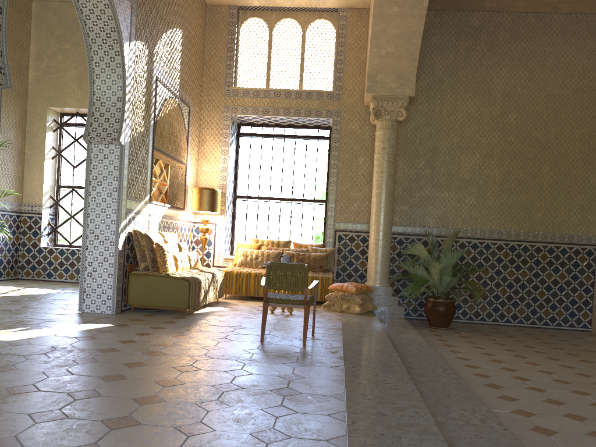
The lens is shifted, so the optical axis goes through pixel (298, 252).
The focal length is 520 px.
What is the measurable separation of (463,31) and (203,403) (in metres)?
12.8

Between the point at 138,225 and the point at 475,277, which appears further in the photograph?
the point at 475,277

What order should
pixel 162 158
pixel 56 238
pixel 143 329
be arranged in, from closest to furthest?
pixel 143 329
pixel 162 158
pixel 56 238

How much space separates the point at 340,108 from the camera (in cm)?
1406

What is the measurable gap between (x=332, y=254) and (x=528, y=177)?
560 cm

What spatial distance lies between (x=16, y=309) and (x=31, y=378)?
495cm

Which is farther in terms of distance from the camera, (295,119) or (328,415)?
(295,119)

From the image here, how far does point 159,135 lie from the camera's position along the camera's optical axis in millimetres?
11203

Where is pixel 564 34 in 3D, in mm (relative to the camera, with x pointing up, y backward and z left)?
(5753, -13585, -7035)

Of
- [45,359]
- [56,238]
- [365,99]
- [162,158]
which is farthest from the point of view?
[56,238]

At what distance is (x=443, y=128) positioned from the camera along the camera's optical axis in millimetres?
13850

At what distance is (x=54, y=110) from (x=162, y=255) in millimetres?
8011

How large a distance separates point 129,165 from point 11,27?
7534 mm

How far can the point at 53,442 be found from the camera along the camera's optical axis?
3628 mm

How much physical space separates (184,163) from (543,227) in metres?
9.55

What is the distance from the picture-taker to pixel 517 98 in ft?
45.0

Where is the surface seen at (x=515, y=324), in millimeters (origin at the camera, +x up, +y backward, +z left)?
(-1929, -13771, -5809)

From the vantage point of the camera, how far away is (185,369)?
5.87 m

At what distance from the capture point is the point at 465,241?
13.9m

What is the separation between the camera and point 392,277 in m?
13.3

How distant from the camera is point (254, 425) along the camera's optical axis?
4.20m

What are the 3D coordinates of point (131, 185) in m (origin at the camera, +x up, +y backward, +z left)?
(1.29, -9.94, 3.20)

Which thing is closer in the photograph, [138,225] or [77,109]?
[138,225]
